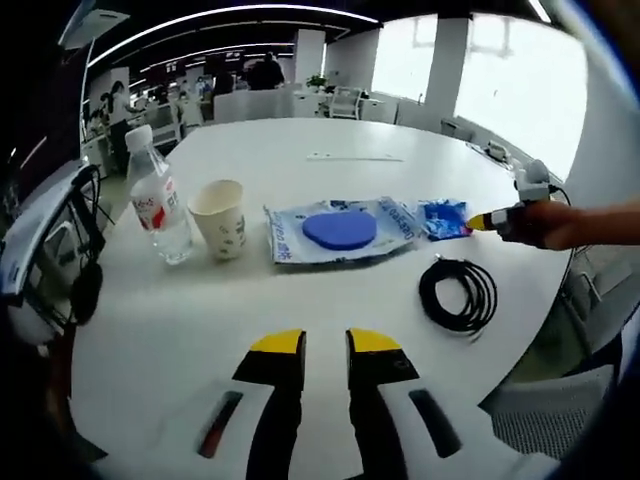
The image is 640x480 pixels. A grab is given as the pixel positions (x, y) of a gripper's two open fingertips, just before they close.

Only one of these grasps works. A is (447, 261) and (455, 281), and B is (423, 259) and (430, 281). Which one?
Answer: A

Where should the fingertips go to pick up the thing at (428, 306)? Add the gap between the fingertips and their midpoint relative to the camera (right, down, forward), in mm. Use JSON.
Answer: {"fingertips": [[447, 254], [459, 291]], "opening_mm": 68, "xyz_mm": [181, 47, 260]}

